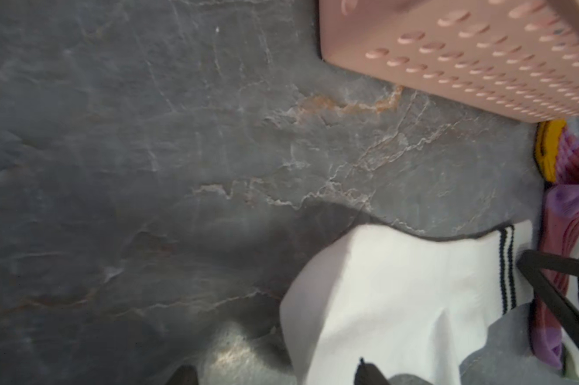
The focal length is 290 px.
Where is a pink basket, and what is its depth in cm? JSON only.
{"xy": [495, 33], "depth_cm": 11.3}
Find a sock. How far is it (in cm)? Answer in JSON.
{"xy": [394, 298], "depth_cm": 16.4}
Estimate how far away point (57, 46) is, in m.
0.086
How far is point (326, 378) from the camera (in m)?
0.127
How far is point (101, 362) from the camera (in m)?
0.093
